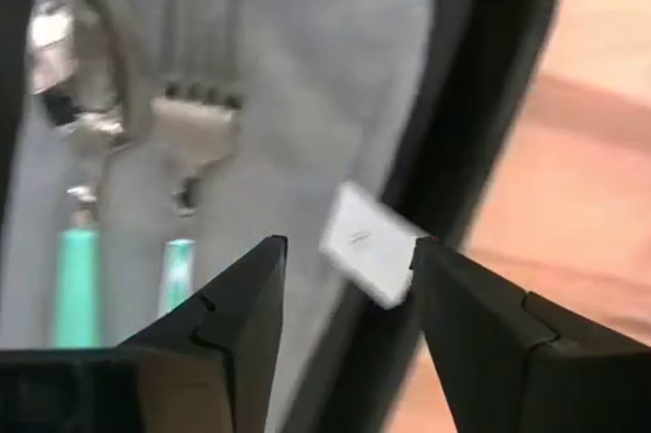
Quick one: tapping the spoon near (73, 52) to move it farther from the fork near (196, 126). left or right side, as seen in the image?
right

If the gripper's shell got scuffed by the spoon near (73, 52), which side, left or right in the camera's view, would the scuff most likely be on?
left

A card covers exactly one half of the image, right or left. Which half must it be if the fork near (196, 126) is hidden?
left

